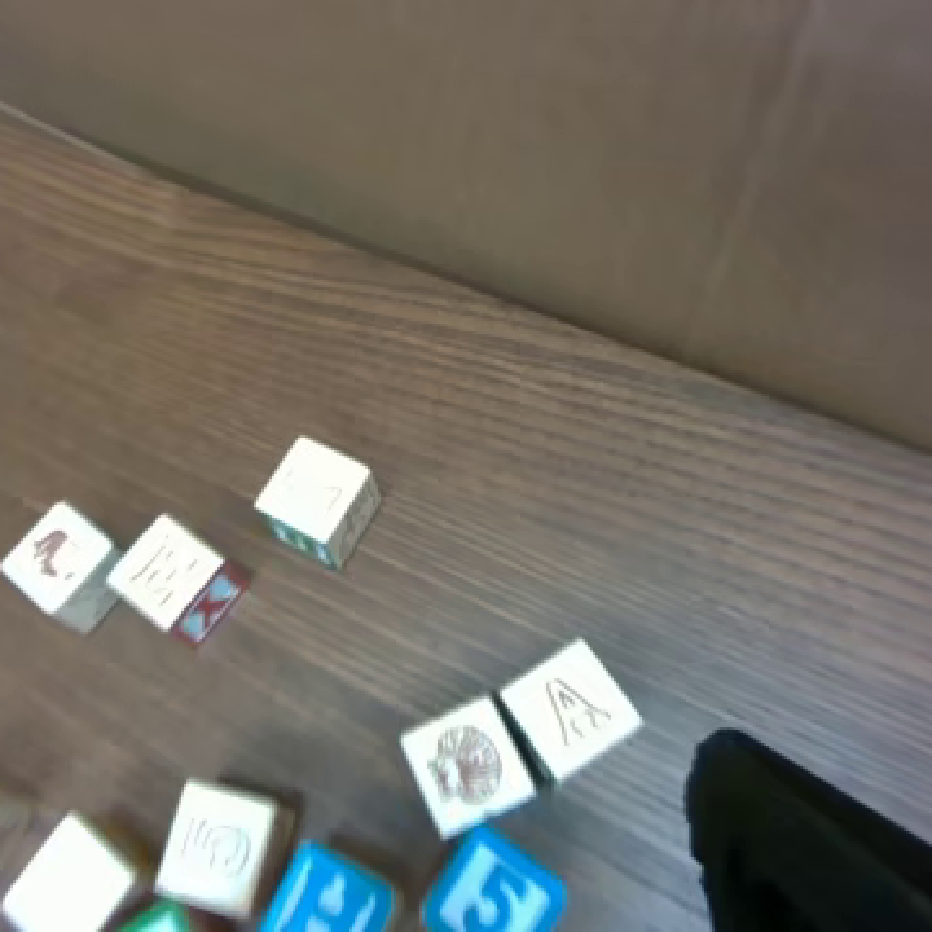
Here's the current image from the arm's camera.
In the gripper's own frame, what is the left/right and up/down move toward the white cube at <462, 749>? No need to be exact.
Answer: right by 3 centimeters, down by 10 centimeters
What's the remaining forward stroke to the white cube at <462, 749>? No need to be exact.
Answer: 11 centimeters
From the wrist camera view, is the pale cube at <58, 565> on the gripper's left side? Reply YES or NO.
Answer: YES
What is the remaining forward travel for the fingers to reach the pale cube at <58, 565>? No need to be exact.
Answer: 18 centimeters
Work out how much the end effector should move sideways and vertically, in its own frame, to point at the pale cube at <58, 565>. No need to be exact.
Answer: left by 10 centimeters, down by 8 centimeters
